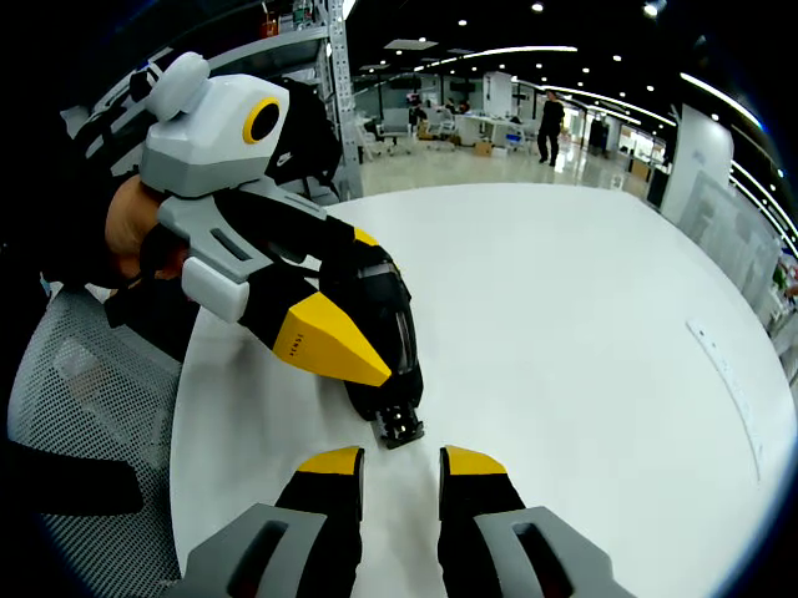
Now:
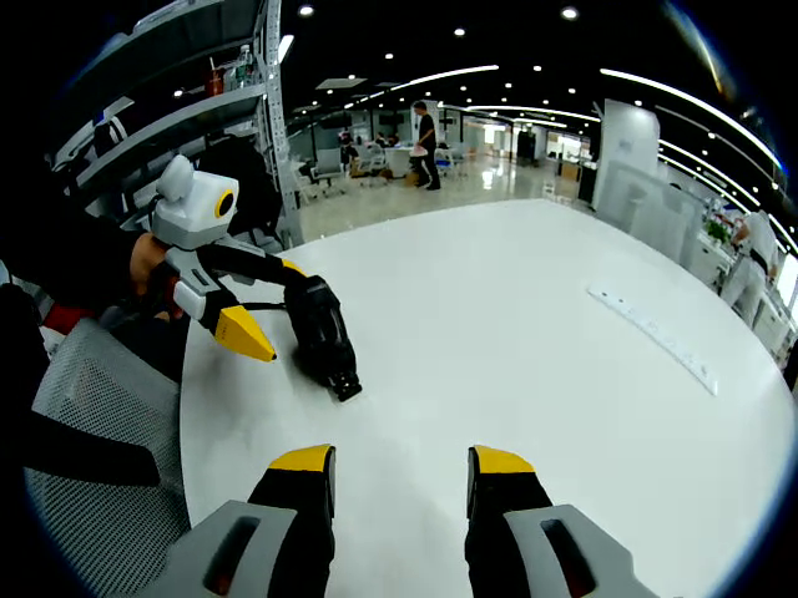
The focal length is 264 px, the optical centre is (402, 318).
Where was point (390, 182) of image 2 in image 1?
[459, 149]
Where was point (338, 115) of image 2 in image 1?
[407, 77]
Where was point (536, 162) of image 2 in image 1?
[607, 153]
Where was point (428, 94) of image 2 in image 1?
[502, 66]
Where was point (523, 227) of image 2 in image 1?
[617, 222]
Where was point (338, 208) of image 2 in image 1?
[403, 168]
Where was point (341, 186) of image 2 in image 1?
[407, 146]
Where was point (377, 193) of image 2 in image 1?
[444, 158]
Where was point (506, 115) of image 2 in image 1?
[581, 100]
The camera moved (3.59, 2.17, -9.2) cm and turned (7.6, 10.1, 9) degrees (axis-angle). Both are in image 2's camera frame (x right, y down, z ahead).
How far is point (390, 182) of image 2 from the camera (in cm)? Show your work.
Match in image 1: (459, 149)
Lens distortion: too large to triangulate
Depth: about 418.0 cm
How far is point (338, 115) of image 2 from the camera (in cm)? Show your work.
Match in image 1: (407, 77)
Lens distortion: too large to triangulate
Depth: about 457.9 cm
